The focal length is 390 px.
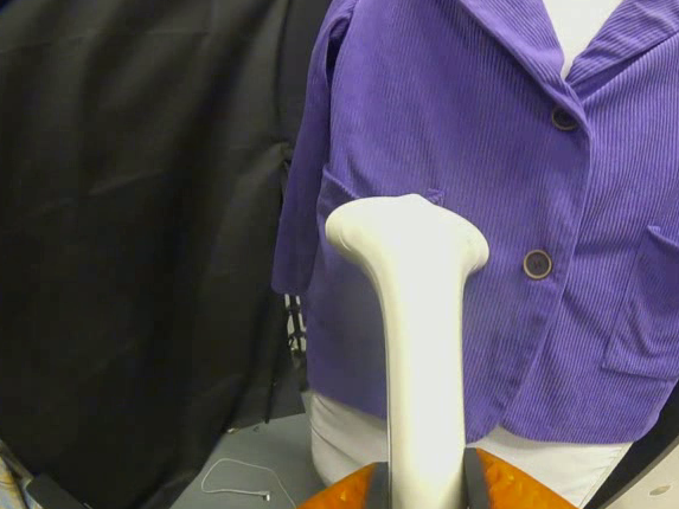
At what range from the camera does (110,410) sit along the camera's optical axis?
2.701ft

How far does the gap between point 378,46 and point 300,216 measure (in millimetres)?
212

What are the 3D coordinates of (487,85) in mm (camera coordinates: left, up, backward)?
(-106, 158, -265)

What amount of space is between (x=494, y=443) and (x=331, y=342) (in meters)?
0.204

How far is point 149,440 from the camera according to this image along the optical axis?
0.944m

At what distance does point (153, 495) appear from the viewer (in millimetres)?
939

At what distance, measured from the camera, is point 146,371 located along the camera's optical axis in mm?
925

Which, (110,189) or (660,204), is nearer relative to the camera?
(660,204)

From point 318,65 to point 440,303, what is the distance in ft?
0.921

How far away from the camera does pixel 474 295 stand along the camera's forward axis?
0.304m

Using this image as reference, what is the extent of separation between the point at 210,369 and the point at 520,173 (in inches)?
43.68

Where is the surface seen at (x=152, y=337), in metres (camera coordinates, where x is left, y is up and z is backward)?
(0.511, -0.227, -0.930)

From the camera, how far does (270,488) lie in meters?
1.059

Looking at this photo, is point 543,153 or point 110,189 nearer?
point 543,153

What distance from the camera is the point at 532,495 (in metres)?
0.082

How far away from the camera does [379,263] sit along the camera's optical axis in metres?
0.170

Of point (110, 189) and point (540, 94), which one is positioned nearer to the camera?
point (540, 94)

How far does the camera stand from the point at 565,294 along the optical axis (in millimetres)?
266

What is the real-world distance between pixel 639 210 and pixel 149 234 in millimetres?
934

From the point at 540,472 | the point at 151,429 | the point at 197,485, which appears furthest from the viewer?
the point at 197,485

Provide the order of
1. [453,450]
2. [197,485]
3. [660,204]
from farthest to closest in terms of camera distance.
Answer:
[197,485], [660,204], [453,450]

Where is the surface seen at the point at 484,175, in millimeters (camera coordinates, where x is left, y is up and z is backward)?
(-110, 74, -286)

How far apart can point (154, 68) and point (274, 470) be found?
4.566 feet
